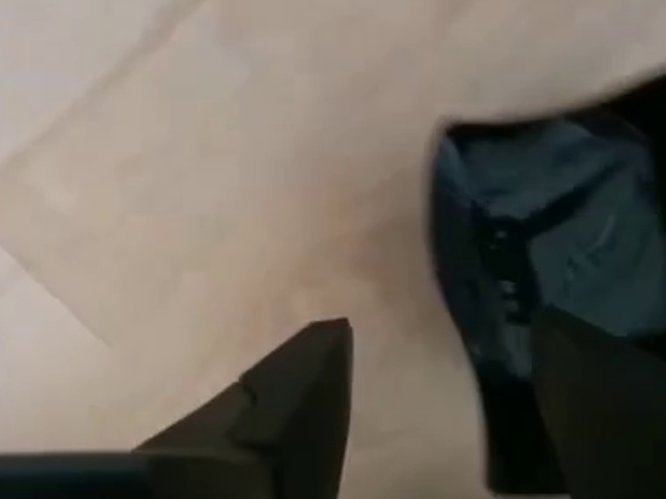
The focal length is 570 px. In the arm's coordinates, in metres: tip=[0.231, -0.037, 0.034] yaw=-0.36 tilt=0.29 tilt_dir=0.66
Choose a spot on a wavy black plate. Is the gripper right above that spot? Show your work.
Wavy black plate: pixel (640, 239)
Spot straight below the gripper: (394, 280)
Error right in the image ≈ 0.057 m
Error up in the image ≈ 0.014 m
Image right, in the arm's axes = (cos(yaw), sin(yaw)) = (cos(-0.36), sin(-0.36)) = (0.936, -0.352)
Image up, in the arm's axes = (-sin(yaw), cos(yaw)) = (0.352, 0.936)
Move = error right × image right + error up × image up = 0.057 × (0.936, -0.352) + 0.014 × (0.352, 0.936) = (0.058, -0.007) m
Target = tip + move = (0.231, -0.037) + (0.058, -0.007) = (0.289, -0.044) m
Length of the move = √(0.058² + (-0.007)²) = 0.058 m
Lined up (within 0.02 m)? 0.058 ≥ 0.02, so no
